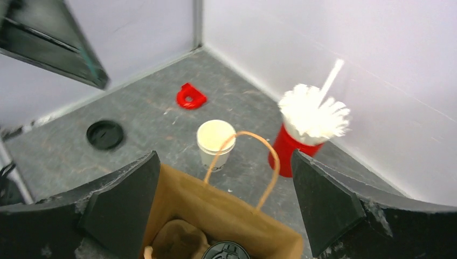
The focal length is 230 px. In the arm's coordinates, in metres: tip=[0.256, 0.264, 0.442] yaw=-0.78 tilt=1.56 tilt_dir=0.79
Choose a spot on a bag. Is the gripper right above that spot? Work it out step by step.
Bag: at (189, 200)
Going straight down, the gripper lands: below the picture
Offset right in the picture ≈ -0.034 m
Offset up in the picture ≈ 0.067 m
Picture right, in the arm's axes = (cos(yaw), sin(yaw)) = (cos(-0.78), sin(-0.78)) = (0.711, -0.703)
Picture up, in the arm's axes = (-sin(yaw), cos(yaw)) = (0.703, 0.711)
Move = offset right · picture right + offset up · picture up = -0.034 · (0.711, -0.703) + 0.067 · (0.703, 0.711) = (0.023, 0.072) m
New position = tip + move = (0.256, 0.264) + (0.023, 0.072) = (0.279, 0.336) m
Length of the move = √(0.023² + 0.072²) = 0.076 m
Lined up (within 0.02 m)? 0.076 ≥ 0.02, so no
